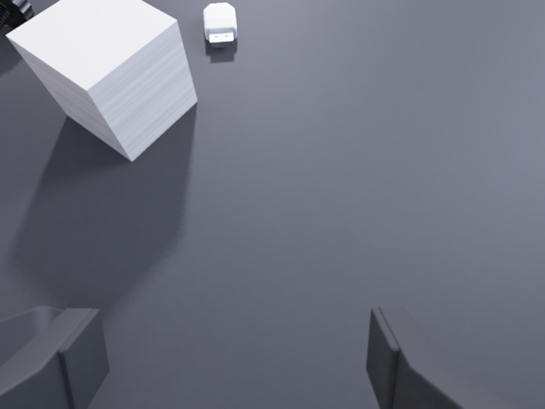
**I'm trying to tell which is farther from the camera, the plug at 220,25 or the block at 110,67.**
the plug

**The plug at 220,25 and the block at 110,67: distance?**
97 millimetres

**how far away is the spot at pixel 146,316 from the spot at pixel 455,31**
249 millimetres

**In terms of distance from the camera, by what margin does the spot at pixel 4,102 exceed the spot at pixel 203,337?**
53 millimetres

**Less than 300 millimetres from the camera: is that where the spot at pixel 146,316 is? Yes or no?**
yes

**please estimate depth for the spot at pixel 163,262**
160 millimetres

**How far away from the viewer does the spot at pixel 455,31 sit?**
230 millimetres

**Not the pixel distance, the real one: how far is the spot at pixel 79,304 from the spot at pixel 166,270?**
39 millimetres

